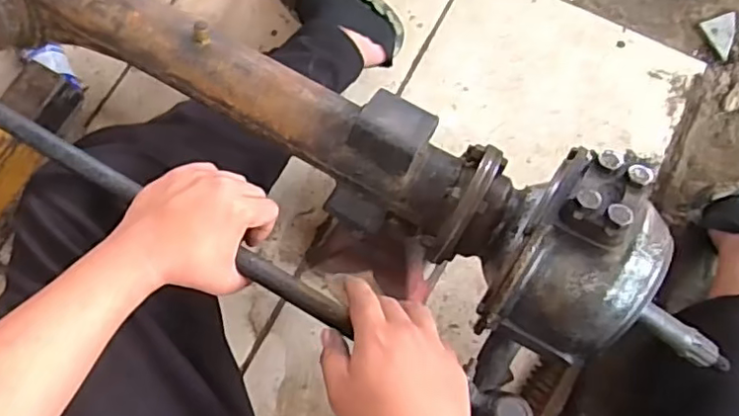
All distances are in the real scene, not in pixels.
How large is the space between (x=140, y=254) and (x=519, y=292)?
313 millimetres

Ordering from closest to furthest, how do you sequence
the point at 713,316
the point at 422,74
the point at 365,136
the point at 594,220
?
1. the point at 594,220
2. the point at 365,136
3. the point at 713,316
4. the point at 422,74

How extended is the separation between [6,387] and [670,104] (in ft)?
3.00

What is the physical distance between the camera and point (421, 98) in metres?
0.94

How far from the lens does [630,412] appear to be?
76.3cm

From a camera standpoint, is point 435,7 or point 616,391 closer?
point 616,391

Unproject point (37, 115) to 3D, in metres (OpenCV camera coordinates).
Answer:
(-0.417, -0.117, 0.721)

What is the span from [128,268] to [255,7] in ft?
1.99

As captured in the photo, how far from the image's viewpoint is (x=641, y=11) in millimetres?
969

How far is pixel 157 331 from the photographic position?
1.684 ft

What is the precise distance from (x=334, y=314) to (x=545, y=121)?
1.774 ft

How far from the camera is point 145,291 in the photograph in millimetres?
484

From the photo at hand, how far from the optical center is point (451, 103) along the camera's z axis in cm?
93.3

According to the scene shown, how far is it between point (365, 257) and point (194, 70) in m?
0.31

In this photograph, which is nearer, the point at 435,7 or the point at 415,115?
the point at 415,115

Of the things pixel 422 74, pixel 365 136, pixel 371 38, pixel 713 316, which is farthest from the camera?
pixel 422 74

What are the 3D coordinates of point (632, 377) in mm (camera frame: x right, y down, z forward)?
(312, 202, 768)

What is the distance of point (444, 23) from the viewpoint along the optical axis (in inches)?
37.59

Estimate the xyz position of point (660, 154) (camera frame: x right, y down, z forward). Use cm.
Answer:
(41.5, -7.9, 91.3)

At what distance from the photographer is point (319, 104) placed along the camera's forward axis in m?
0.57

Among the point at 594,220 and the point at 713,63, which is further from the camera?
the point at 713,63

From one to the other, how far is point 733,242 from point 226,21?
764mm

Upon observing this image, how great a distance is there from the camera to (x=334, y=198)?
61.6cm
